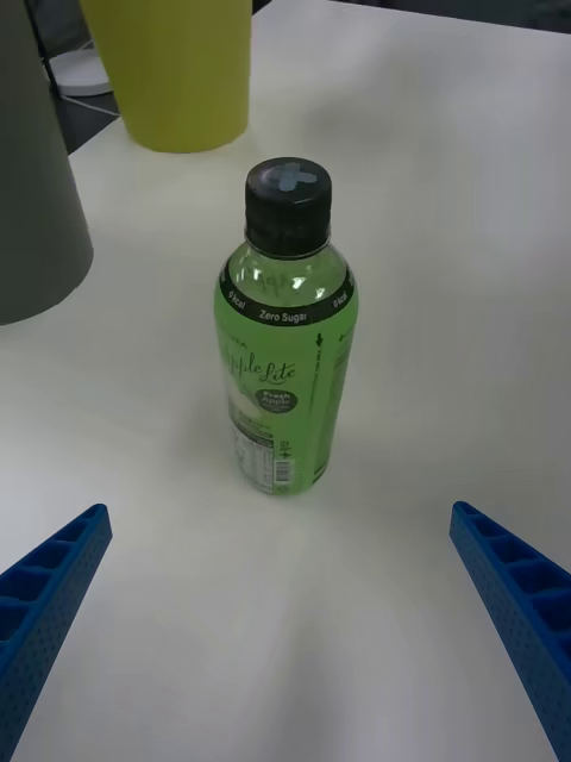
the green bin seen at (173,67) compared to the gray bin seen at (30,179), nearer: The gray bin
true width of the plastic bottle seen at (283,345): 6 centimeters
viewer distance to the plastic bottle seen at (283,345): 18 centimeters
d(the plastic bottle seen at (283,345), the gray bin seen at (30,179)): 27 centimeters
